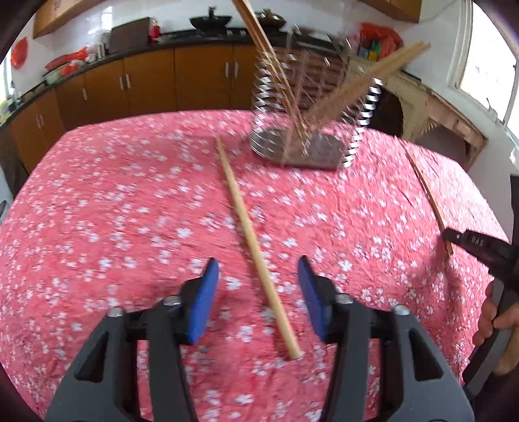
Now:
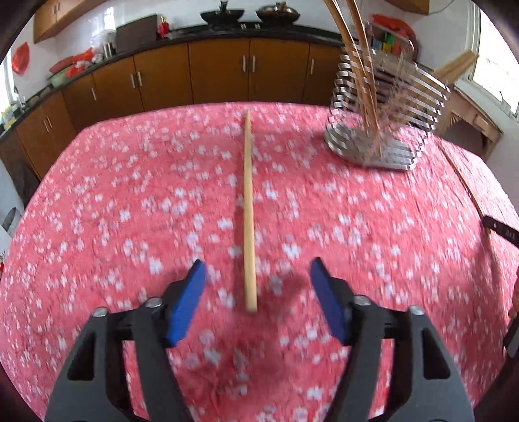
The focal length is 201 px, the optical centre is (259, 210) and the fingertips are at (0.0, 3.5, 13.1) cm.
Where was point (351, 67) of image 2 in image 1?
[265, 65]
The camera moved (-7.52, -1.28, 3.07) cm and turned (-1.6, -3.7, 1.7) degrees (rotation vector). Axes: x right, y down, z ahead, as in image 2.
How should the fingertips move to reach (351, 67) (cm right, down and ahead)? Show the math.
Match in image 1: (265, 65)
Lens distortion: too large to triangulate
Estimated depth ≈ 14.7 cm
Right of the camera ≈ 9.2 cm
Down from the camera ≈ -14.4 cm
Offset = (right, down, depth) - fingertips = (9.2, -14.4, 14.7) - (0.0, 3.5, 13.1) = (9.2, -17.9, 1.6) cm
If I closed now, would that point be between the fingertips? no
